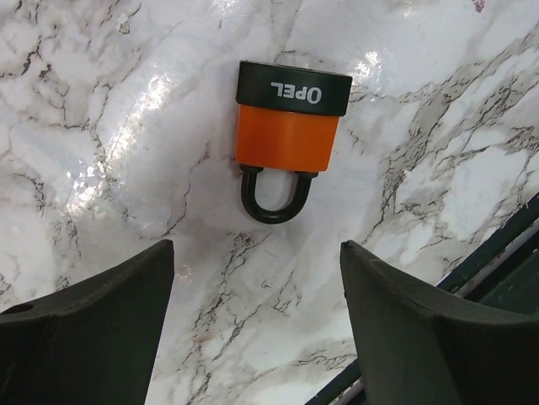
Is the breadth of the orange padlock at column 292, row 107 smaller than 7 centimeters? Return JSON.
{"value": true}

Depth estimate for the orange padlock at column 292, row 107, please. In cm, please. Return JSON.
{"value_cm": 13.2}

